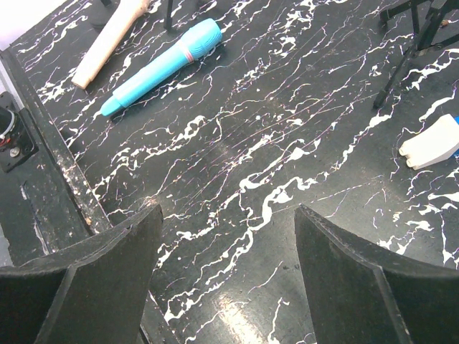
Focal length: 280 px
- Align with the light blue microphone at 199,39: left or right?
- Left
